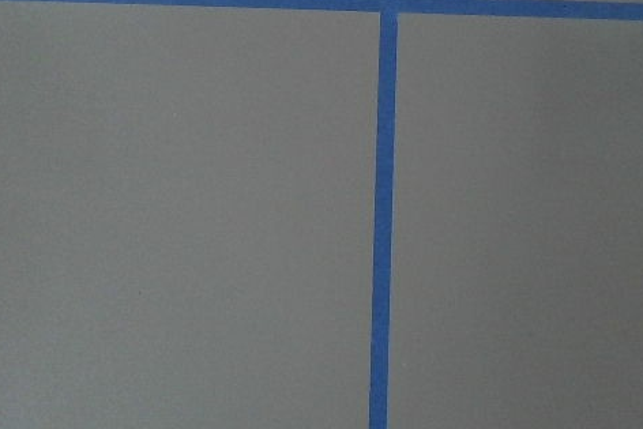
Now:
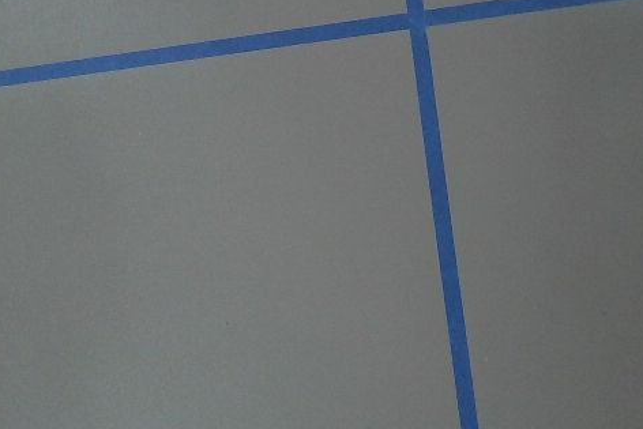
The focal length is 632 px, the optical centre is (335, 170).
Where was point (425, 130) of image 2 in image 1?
[380, 120]
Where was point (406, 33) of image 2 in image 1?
[376, 15]
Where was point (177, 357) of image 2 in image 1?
[80, 321]
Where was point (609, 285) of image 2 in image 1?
[539, 306]
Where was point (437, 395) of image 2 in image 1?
[350, 395]
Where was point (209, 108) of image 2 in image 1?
[153, 59]
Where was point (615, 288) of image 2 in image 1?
[544, 310]
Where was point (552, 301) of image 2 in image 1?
[480, 315]
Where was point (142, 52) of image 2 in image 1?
out of view
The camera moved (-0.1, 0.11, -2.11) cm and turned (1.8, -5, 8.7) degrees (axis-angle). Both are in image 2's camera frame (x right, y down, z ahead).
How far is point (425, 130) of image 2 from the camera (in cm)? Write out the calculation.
Match in image 1: (380, 120)
Lens distortion: small
With the camera's turn undone = (380, 120) rotated by (-1.8, 5, -8.7) degrees = (429, 129)
Parallax in x = 429 - 425 = 4 px, too small to triangulate
Depth ≈ 37.1 cm
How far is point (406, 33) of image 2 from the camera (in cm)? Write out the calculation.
Match in image 1: (376, 15)
Lens distortion: small
With the camera's turn undone = (376, 15) rotated by (-1.8, 5, -8.7) degrees = (409, 26)
Parallax in y = 26 - 33 = -7 px, too small to triangulate
Depth ≈ 37.4 cm
